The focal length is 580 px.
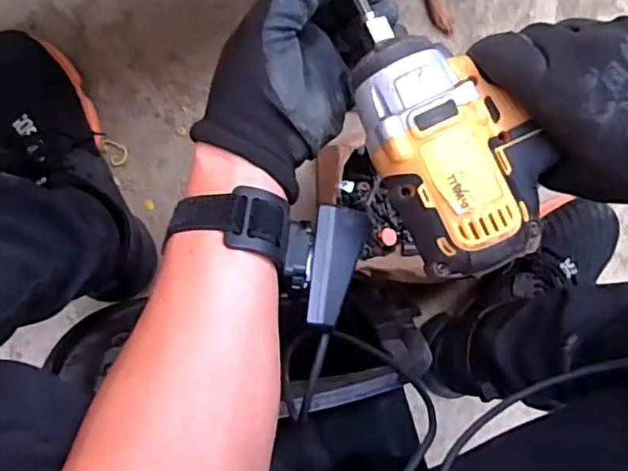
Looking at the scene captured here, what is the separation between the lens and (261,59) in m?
0.30

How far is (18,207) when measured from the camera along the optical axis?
1.200 feet

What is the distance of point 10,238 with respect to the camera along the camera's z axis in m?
0.34

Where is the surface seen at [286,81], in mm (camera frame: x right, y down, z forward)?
(-16, -84, 310)

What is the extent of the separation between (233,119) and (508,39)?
0.15 m

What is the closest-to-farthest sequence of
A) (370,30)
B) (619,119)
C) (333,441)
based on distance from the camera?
(619,119)
(370,30)
(333,441)

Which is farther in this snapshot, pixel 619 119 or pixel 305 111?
pixel 305 111

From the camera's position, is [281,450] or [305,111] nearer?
[305,111]

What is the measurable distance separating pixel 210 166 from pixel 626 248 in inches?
23.10

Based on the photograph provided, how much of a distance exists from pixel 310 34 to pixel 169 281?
17.0 centimetres

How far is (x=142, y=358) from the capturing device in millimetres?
248

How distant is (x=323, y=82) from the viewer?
34.3 centimetres

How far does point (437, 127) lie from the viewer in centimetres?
28.5

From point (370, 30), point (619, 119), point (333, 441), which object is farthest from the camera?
point (333, 441)

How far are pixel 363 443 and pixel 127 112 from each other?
394 millimetres

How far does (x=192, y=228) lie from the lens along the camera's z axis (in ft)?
0.94

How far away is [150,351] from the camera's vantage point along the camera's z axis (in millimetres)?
250

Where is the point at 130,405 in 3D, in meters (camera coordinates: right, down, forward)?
(-0.076, 0.069, 0.233)

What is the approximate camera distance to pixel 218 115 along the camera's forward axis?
315mm

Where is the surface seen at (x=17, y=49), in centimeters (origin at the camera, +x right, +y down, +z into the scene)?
(-27.2, -17.0, 50.6)

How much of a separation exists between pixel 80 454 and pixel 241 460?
2.54 inches

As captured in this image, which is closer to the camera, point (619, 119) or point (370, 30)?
point (619, 119)

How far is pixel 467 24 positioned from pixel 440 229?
44.0cm
